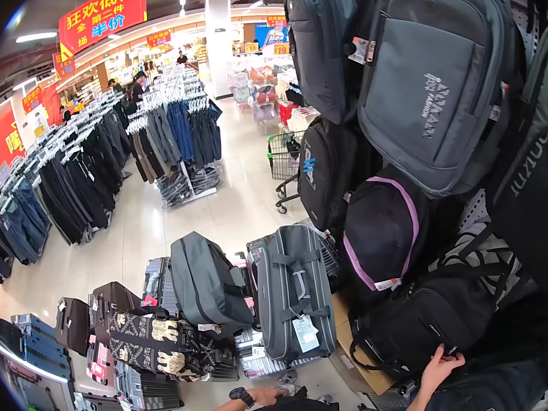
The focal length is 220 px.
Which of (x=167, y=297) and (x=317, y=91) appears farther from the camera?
(x=167, y=297)

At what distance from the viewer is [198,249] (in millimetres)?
921

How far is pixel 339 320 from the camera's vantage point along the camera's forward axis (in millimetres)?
984

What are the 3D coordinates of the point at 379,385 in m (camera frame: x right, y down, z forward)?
(0.504, 0.912, 0.703)

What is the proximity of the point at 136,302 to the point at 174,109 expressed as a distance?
62.01 inches

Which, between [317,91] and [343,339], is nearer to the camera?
[317,91]

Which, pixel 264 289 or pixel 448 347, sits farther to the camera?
pixel 264 289

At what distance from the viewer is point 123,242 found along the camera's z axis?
6.715 feet

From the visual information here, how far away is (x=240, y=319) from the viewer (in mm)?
793

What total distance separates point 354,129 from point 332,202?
0.909 ft

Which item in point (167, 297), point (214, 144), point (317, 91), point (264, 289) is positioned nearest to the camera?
point (317, 91)

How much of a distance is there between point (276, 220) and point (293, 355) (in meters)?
1.728

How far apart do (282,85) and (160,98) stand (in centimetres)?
134.3

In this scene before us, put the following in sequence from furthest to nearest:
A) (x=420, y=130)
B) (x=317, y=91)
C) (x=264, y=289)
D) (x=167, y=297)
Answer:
(x=167, y=297), (x=264, y=289), (x=317, y=91), (x=420, y=130)

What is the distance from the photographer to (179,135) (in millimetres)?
1781

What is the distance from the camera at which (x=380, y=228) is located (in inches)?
21.15

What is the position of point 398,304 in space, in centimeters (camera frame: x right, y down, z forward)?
(36.9, 30.0, 52.7)

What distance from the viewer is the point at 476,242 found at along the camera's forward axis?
36.4cm

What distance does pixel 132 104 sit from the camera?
116.34 inches

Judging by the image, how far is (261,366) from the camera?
76.7 cm

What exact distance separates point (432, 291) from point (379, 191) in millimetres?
343

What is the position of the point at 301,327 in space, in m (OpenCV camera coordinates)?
(0.083, 0.402, 0.632)

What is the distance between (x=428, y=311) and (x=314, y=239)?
1.682ft
